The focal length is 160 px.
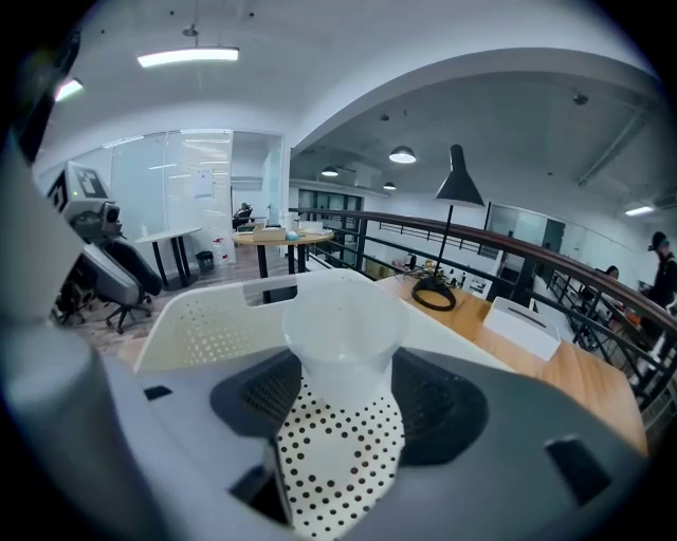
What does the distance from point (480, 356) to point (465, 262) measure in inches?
234.24

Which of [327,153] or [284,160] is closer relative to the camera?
[284,160]

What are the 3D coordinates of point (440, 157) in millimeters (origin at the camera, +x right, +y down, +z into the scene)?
(2790, -3257, 3689)

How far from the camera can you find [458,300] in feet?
1.501

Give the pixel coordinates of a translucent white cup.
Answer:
(341, 339)

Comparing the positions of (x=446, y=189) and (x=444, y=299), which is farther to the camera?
(x=444, y=299)

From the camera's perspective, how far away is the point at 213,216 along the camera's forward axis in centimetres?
209.1

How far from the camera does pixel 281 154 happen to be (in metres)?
2.411

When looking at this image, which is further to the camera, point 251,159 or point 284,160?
point 251,159

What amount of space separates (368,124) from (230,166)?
9.996 ft

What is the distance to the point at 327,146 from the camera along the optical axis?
421.1 cm

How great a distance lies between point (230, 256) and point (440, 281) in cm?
309.2

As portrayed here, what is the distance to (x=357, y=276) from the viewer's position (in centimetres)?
24.1

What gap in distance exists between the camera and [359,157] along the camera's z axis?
4.889m

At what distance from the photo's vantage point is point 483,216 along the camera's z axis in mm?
4153

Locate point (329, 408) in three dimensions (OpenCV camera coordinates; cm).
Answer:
(-2.0, 18.0, 16.6)

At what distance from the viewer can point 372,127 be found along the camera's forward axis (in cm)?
299.0

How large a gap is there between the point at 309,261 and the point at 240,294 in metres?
2.484
